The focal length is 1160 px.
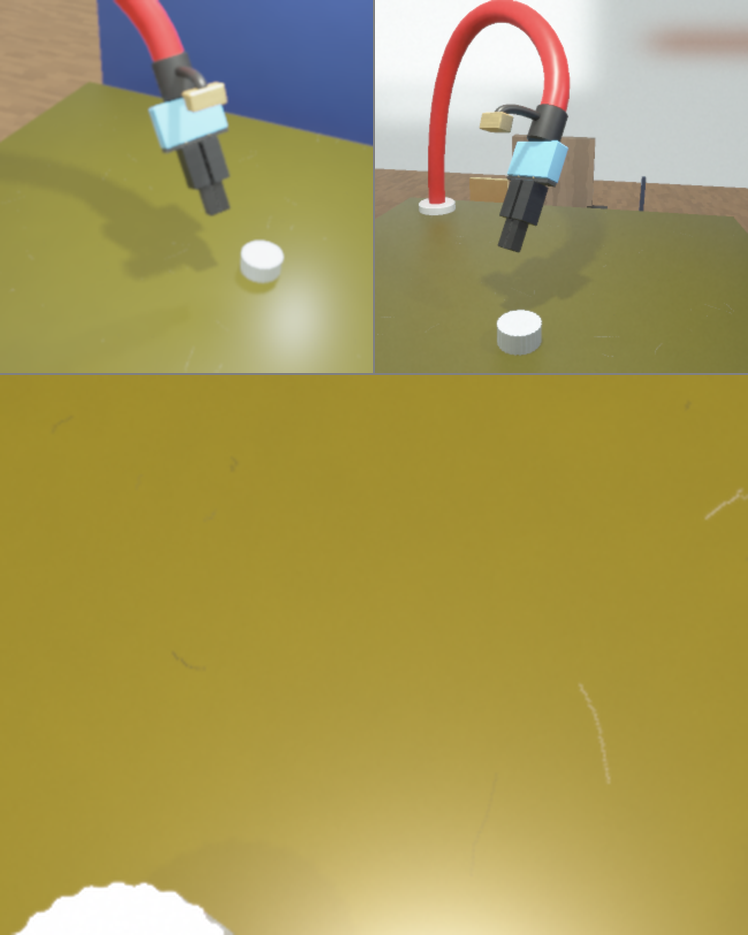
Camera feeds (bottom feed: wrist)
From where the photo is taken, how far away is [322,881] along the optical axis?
0.891 ft

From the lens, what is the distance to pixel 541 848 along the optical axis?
0.880 ft

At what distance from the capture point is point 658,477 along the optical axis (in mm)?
304

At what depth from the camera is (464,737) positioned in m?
0.282

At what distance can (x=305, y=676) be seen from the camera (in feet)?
0.964

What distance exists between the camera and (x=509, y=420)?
1.039 ft

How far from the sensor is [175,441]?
0.328 metres

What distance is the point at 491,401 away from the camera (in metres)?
0.320
